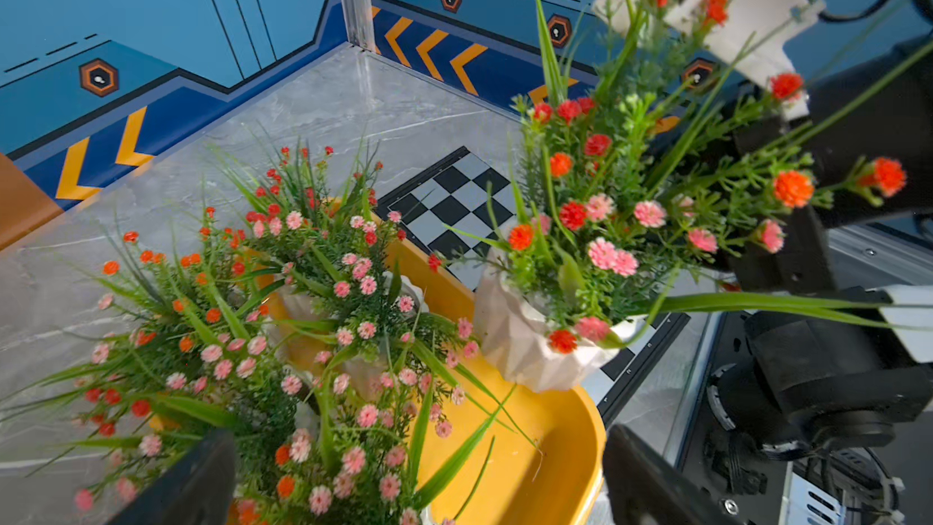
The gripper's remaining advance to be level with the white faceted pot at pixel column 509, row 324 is 0.10m.
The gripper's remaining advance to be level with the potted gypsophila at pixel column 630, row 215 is 0.07m.
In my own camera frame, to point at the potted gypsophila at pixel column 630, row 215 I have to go up.
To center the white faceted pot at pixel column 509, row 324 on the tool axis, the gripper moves 0.05m to the right and 0.05m down.
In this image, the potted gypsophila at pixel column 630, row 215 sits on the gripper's right.
